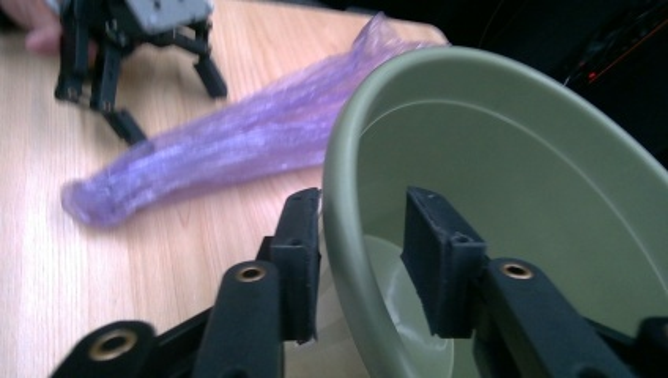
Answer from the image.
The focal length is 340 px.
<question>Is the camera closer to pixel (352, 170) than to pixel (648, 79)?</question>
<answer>Yes.</answer>
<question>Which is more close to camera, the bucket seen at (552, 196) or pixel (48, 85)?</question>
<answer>The bucket seen at (552, 196).</answer>
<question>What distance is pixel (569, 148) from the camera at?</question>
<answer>21.4 centimeters.</answer>
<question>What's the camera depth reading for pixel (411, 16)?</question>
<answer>153.3 centimeters.</answer>
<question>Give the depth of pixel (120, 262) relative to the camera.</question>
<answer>24.8 centimeters.</answer>
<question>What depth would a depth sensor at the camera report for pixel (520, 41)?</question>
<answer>138.4 centimeters.</answer>
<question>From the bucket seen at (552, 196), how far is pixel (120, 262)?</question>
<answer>30.5 centimeters.</answer>
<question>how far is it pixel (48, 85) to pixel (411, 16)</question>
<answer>153.8 centimeters.</answer>
